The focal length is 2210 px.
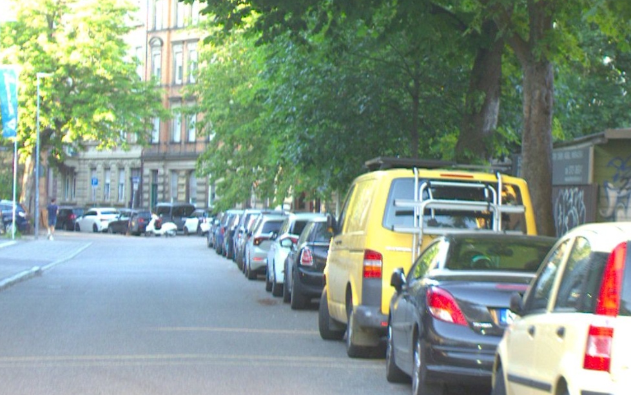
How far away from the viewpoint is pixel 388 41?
48012mm

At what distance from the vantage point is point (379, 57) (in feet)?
164

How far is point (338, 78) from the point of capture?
48.1 m

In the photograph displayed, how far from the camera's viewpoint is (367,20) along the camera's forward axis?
45070 mm

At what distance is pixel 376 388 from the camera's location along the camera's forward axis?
18.6m

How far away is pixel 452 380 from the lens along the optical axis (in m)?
16.9

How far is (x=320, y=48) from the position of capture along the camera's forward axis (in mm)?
48783

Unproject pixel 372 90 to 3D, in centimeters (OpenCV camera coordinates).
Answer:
(121, -226, 4725)

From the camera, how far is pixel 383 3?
129 ft

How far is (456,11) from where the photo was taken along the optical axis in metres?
40.9

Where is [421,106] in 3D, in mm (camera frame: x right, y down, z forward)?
(2351, -2000, 49096)

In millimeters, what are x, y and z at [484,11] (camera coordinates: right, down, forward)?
(3128, -3423, 41190)

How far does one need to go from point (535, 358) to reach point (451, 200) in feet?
26.3
